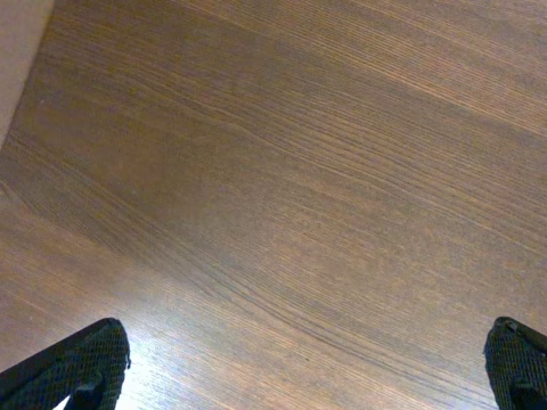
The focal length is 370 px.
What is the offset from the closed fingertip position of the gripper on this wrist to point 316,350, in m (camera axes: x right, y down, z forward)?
(0.035, 0.112, 0.274)

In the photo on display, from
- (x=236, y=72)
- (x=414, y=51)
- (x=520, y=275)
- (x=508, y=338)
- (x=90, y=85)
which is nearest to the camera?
(x=508, y=338)

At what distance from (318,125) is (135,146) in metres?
0.201

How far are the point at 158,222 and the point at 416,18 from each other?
1.106 feet

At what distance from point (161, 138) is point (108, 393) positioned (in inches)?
13.80

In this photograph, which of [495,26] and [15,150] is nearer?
[495,26]

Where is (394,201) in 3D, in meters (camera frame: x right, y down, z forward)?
(0.119, -0.004, 0.353)

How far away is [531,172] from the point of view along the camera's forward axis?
0.324 metres

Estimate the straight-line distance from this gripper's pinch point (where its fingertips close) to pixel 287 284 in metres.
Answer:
0.286

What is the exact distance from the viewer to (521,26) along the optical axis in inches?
12.89

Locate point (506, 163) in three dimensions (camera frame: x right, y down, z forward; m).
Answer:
(0.221, -0.040, 0.329)

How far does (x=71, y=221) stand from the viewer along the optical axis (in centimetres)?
43.6

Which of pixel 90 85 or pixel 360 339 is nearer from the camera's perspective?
pixel 360 339

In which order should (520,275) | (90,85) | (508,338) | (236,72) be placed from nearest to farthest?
1. (508,338)
2. (520,275)
3. (236,72)
4. (90,85)

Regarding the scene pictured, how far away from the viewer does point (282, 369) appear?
377 millimetres

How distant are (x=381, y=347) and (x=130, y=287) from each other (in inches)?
10.72

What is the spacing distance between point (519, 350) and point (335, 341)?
307 mm

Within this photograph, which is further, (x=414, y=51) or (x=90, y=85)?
(x=90, y=85)

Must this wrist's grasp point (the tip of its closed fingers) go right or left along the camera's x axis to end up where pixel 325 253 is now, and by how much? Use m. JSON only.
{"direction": "right", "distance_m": 0.044}

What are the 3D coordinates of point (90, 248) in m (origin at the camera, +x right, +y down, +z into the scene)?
(-0.200, 0.049, 0.430)

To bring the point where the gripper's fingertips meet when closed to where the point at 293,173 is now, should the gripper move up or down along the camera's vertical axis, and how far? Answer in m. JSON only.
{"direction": "up", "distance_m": 0.066}

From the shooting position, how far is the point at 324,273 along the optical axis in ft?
1.208

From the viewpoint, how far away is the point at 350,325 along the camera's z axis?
0.361 meters

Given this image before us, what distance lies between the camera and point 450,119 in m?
0.342

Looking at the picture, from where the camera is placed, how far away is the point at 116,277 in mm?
422

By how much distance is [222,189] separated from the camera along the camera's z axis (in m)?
0.394

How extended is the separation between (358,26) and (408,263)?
0.242 metres
